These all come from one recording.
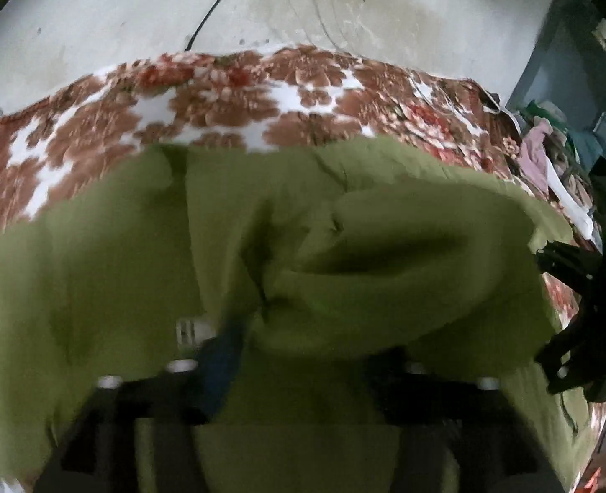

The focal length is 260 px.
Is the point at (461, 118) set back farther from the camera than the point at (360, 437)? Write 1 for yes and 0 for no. 1
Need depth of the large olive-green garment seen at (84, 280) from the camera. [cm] 17.5 cm
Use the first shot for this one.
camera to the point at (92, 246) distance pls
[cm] 19.5 cm
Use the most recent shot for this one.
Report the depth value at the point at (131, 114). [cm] 34.5 cm
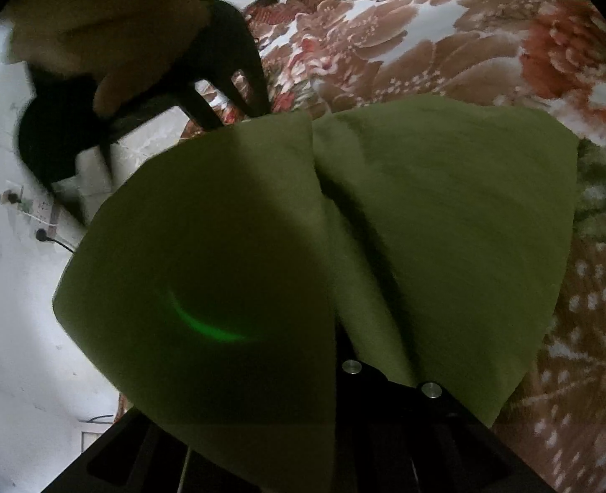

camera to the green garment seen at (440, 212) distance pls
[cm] 10.5 cm
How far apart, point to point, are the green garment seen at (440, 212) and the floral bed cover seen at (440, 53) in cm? 13.8 cm
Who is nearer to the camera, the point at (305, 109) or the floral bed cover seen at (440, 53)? the floral bed cover seen at (440, 53)
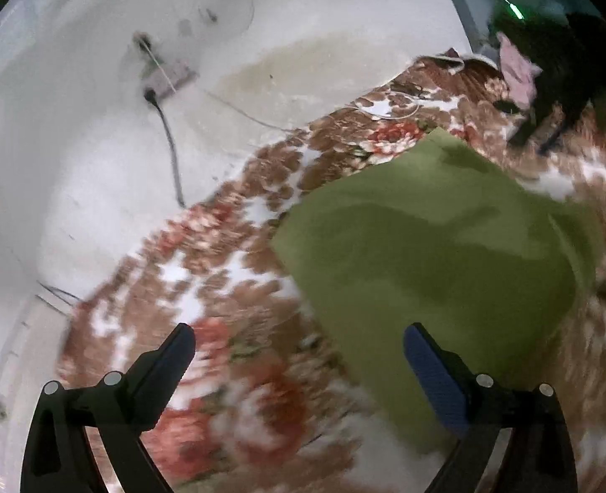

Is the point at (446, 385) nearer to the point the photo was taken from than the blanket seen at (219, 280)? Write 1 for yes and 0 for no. 1
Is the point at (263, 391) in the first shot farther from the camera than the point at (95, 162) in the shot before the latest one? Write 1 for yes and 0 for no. 0
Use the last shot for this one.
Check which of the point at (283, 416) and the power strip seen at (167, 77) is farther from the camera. the power strip seen at (167, 77)
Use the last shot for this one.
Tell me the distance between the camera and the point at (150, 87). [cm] 52.3 cm
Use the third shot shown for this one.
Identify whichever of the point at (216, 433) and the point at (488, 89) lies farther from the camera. the point at (488, 89)
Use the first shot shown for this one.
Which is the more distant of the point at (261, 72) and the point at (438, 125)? the point at (438, 125)
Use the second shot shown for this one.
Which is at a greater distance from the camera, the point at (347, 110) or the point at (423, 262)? the point at (347, 110)
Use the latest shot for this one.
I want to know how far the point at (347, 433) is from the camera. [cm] 19.1 cm
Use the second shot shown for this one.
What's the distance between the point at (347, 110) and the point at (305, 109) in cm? 10.6 cm
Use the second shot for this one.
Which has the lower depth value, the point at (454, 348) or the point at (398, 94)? the point at (454, 348)
